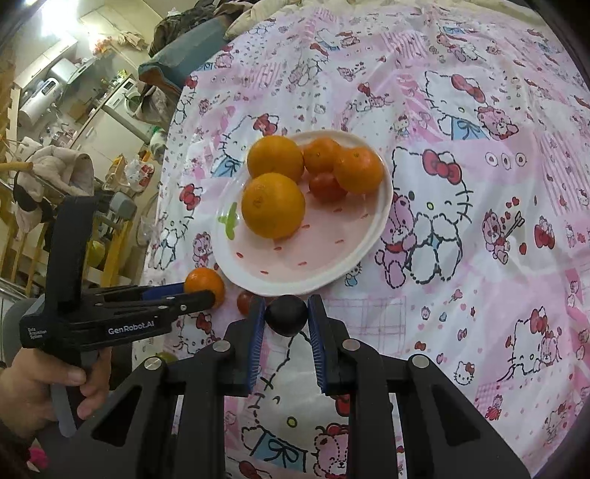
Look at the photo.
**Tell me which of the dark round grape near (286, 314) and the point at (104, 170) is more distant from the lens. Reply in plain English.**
It would be the point at (104, 170).

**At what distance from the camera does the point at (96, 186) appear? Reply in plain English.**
150.7 cm, roughly.

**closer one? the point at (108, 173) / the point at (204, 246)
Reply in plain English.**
The point at (204, 246) is closer.

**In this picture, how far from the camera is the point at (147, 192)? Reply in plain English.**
Around 158.4 cm.

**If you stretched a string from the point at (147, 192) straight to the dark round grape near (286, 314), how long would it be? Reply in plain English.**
Around 195.1 cm, point to point.

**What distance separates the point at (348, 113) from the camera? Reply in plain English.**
It's about 26.2 cm away.

